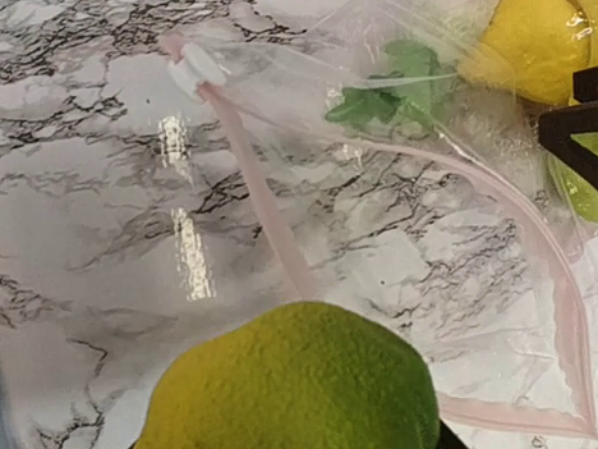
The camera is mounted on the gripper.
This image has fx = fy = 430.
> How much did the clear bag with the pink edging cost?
The photo can't tell me what the bag cost.
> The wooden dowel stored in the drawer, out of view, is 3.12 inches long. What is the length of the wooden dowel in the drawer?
3.12 inches
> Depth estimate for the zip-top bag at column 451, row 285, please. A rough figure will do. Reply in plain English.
Around 213 mm.
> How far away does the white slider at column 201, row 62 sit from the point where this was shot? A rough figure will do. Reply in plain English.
Its depth is about 191 mm.
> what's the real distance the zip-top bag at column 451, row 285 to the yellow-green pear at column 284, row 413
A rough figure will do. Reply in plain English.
Looks like 175 mm.
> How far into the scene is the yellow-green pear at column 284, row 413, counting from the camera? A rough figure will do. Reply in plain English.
The camera is 59 mm from the yellow-green pear at column 284, row 413.
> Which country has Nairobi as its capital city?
Nairobi is the capital of Kenya.
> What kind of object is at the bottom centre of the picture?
A yellow-green fruit
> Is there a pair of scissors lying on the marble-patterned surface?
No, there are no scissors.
